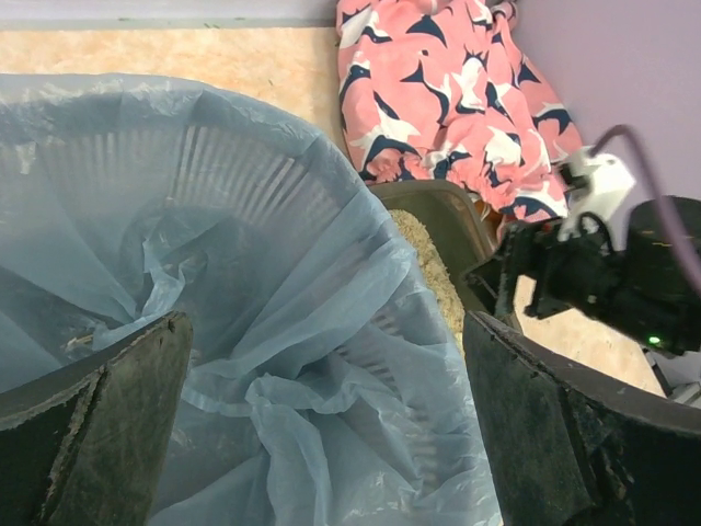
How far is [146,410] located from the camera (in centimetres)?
11.2

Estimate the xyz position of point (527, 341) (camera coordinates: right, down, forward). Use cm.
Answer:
(4.3, 1.9, 11.7)

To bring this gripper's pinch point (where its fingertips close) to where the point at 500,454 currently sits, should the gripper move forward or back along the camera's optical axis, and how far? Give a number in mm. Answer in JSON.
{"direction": "back", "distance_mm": 30}

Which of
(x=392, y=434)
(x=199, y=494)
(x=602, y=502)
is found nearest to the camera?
(x=602, y=502)

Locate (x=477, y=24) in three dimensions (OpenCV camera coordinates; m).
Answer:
(0.185, -0.350, 0.703)

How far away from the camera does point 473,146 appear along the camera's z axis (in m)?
0.635

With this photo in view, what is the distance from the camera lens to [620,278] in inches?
14.98

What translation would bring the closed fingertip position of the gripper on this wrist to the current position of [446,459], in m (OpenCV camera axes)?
(0.050, 0.066, 0.059)

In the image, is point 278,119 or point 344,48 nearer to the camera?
point 278,119

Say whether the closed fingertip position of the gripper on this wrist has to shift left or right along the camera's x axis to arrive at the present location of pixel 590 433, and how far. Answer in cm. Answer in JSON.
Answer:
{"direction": "right", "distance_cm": 4.8}

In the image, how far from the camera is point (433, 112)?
0.619 meters

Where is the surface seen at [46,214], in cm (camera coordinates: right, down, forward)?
(-14.1, -2.3, 21.1)

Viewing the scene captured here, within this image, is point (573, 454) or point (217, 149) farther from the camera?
point (217, 149)

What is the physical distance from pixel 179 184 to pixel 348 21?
476 millimetres

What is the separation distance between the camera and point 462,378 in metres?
0.219

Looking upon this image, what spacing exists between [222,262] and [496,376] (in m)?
0.222

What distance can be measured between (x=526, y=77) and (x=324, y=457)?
0.787 m

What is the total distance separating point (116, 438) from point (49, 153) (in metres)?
0.151

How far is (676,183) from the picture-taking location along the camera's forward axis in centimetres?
73.8

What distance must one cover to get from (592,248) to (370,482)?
297 mm

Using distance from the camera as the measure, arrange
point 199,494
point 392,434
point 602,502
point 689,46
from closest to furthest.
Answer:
point 602,502
point 392,434
point 199,494
point 689,46

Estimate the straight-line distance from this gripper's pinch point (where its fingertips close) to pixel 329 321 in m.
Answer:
0.095

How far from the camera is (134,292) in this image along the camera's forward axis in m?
0.298

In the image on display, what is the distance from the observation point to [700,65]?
2.225 ft

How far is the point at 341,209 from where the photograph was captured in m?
0.236

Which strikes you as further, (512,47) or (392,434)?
(512,47)

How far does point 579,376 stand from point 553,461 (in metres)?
0.017
